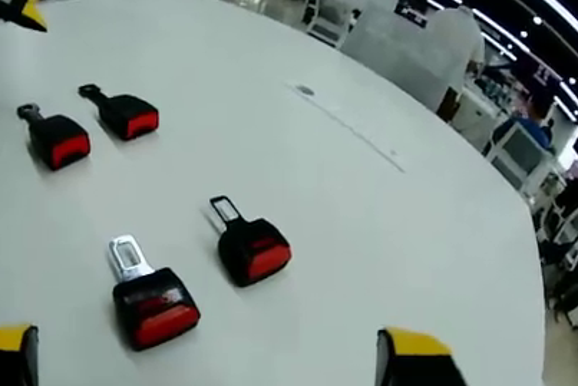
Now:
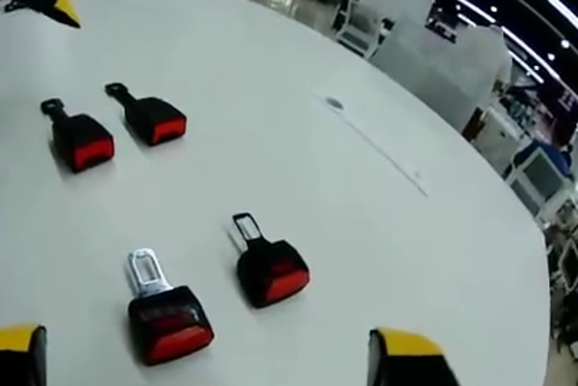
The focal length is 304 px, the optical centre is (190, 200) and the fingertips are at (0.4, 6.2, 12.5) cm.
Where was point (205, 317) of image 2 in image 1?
[190, 297]
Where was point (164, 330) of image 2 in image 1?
[150, 311]
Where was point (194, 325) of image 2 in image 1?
[179, 305]
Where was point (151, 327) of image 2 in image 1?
[136, 311]
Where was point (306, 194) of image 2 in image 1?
[281, 176]
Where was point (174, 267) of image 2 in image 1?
[154, 251]
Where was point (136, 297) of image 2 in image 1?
[120, 282]
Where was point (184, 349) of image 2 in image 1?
[171, 331]
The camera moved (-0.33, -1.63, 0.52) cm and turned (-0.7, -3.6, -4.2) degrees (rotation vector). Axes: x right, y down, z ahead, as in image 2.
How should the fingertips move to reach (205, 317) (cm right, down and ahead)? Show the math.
Same point in image 1: (190, 297)
Lens distortion: too large to triangulate
Depth: about 20.1 cm
Right of the camera: about 1.1 cm
Down from the camera: about 8.2 cm
Offset = (right, down, depth) - fingertips = (1.1, 8.2, 20.1) - (0.4, 6.2, 12.5) = (0.7, 2.0, 7.6) cm
Between the fingers? no
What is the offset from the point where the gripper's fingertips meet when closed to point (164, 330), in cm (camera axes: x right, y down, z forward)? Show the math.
Same point in image 1: (150, 311)
Lens distortion: too large to triangulate
Depth: about 18.6 cm
Right of the camera: about -1.6 cm
Down from the camera: about 8.5 cm
Offset = (right, down, depth) - fingertips = (-1.6, 8.5, 18.6) - (0.4, 6.2, 12.5) = (-2.0, 2.3, 6.1) cm
Between the fingers? no
